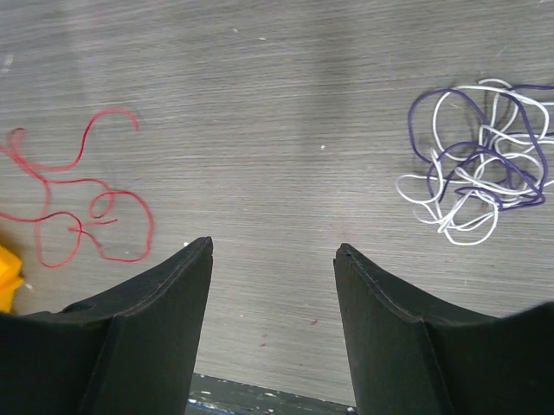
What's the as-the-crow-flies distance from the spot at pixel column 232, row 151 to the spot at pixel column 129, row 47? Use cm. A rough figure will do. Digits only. 12
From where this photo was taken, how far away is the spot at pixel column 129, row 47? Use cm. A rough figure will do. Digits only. 28
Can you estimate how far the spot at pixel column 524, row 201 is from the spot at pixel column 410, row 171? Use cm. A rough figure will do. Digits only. 8
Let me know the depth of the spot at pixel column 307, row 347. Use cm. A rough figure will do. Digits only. 35
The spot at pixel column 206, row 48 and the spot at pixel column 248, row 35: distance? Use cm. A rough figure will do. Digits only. 4
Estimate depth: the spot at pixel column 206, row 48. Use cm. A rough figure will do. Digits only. 26
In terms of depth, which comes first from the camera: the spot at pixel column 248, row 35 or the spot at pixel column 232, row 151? spot at pixel column 248, row 35
